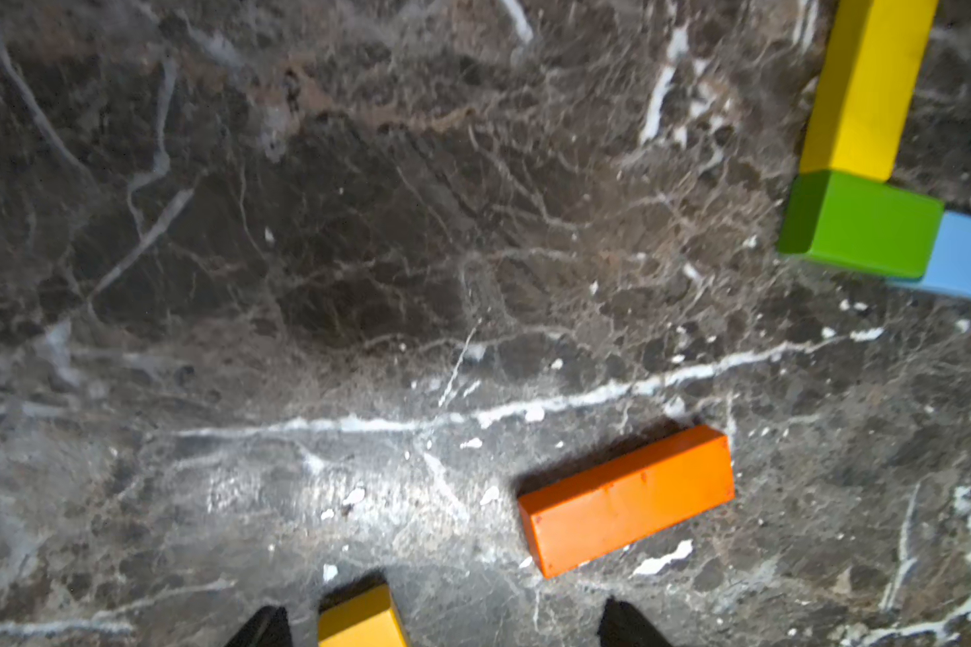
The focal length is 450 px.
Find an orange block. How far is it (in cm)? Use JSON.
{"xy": [671, 480], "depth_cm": 18.0}
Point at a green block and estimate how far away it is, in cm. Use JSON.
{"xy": [856, 224], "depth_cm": 17.3}
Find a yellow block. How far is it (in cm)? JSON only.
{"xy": [363, 645], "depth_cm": 16.6}
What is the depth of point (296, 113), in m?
0.142
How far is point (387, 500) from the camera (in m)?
0.173
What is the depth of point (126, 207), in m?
0.138
